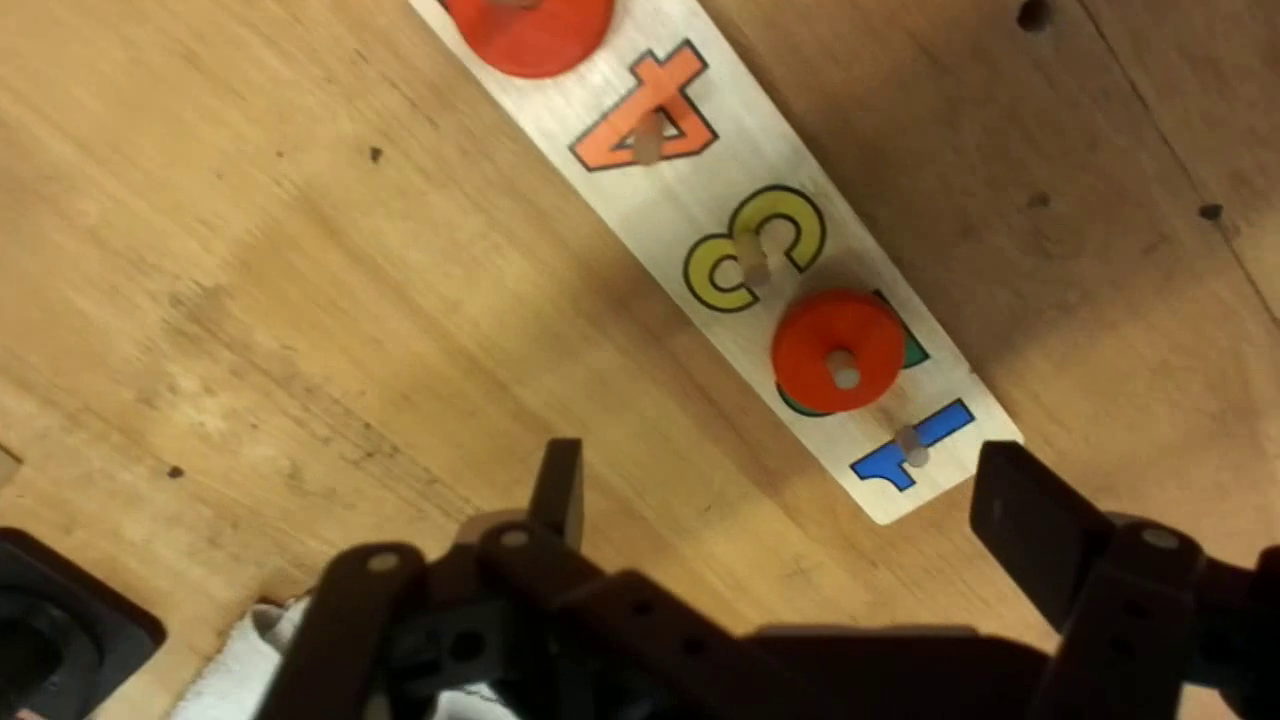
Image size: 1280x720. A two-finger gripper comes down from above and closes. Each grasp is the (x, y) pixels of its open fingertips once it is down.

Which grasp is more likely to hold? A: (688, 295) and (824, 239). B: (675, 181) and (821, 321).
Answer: A

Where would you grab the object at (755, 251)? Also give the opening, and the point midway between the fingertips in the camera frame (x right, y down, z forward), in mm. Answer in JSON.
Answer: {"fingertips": [[701, 268], [801, 239]], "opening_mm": 30, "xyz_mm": [31, -32, 213]}

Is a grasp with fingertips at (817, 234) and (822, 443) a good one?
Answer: Yes

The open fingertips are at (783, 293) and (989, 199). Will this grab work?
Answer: No

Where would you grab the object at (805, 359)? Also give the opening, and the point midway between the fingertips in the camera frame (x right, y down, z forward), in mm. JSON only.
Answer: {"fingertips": [[741, 382], [932, 302]], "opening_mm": 60, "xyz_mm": [57, -6, 221]}

